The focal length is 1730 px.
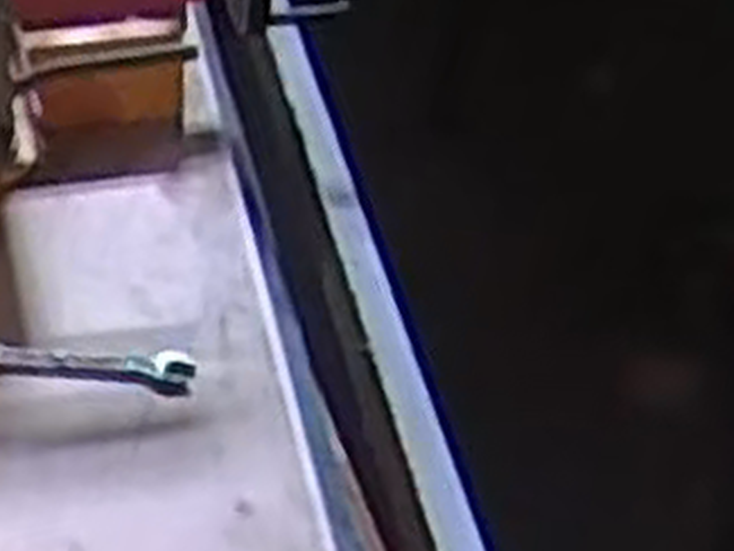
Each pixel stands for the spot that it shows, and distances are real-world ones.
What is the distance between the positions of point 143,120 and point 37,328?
17.0cm

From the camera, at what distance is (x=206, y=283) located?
0.92 meters

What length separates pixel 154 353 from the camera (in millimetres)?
869

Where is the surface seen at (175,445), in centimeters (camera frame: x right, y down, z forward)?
(-9.2, 8.2, 82.7)

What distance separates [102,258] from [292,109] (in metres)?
0.20

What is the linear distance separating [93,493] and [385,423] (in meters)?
0.15

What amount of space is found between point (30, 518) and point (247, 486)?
0.10 metres

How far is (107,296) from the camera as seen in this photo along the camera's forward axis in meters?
0.91

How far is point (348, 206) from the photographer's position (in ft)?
3.39

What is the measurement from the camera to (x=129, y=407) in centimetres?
83.9

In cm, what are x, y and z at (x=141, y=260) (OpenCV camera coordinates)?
(-12.2, -0.8, 93.2)

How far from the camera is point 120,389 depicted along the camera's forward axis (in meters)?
0.85

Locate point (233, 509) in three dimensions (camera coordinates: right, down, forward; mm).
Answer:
(-61, 107, 788)

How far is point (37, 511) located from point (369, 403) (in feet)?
0.61

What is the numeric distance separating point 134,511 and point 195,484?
0.03 metres

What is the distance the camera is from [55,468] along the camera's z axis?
79.8 cm

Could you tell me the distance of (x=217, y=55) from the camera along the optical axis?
1003mm

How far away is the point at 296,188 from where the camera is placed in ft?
3.31
